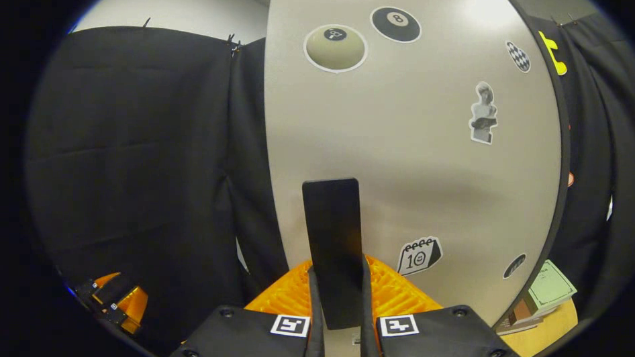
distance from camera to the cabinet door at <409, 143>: 14.1 centimeters
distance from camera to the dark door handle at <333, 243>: 11.7 centimeters
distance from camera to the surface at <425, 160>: 14.3 centimeters
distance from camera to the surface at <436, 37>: 13.3 centimeters
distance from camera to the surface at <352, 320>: 12.4 centimeters
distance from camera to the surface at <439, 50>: 13.4 centimeters
